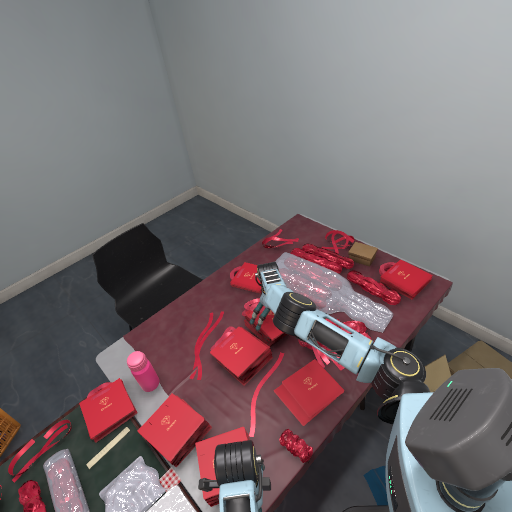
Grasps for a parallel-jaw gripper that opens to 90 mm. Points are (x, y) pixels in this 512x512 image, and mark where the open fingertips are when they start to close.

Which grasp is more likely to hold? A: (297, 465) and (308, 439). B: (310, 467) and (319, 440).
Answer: A

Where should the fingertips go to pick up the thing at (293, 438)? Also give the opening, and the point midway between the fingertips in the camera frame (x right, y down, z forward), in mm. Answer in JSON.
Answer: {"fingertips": [[288, 457], [302, 437]], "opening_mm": 71, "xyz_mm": [120, 577, 1063]}

